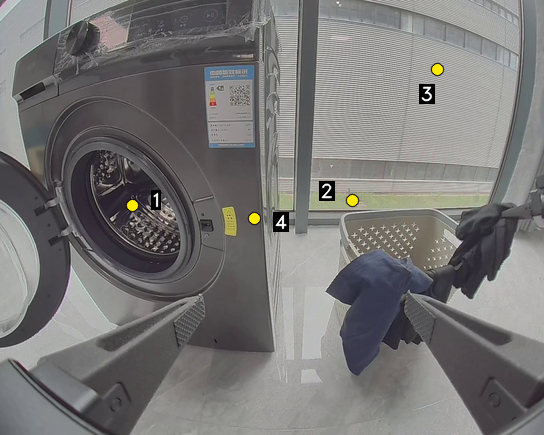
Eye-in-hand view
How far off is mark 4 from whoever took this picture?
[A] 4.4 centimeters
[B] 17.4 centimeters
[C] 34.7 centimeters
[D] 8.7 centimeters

C

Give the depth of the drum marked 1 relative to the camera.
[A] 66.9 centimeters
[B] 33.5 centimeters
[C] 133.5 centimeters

A

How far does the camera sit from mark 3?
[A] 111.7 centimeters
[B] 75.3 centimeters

B

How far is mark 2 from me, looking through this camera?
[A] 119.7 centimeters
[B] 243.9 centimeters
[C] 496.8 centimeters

A

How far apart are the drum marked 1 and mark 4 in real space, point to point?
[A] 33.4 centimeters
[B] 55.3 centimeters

B

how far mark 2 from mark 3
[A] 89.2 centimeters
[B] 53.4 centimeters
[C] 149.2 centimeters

A

